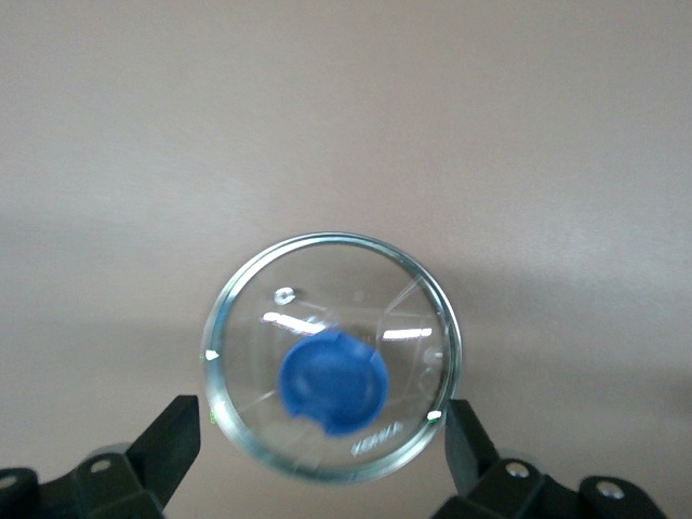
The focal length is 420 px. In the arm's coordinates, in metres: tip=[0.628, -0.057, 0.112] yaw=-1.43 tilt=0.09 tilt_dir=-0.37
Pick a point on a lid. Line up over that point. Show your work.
Lid: at (332, 341)
Where the gripper would land: (325, 384)
Gap right in the image ≈ 0.005 m
Gap up in the image ≈ 0.022 m
Image right, in the arm's axes = (cos(yaw), sin(yaw)) = (cos(-1.43), sin(-1.43)) = (0.140, -0.990)
Image up, in the arm's axes = (-sin(yaw), cos(yaw)) = (0.990, 0.140)
Move = gap right * image right + gap up * image up = 0.005 * (0.140, -0.990) + 0.022 * (0.990, 0.140) = (0.022, -0.002) m
Target = tip + move = (0.628, -0.057) + (0.022, -0.002) = (0.650, -0.059) m
Distance to move = sqrt(0.022^2 + (-0.002)^2) = 0.022 m
Already lined up (within 0.02 m)? 0.022 >= 0.02, so no
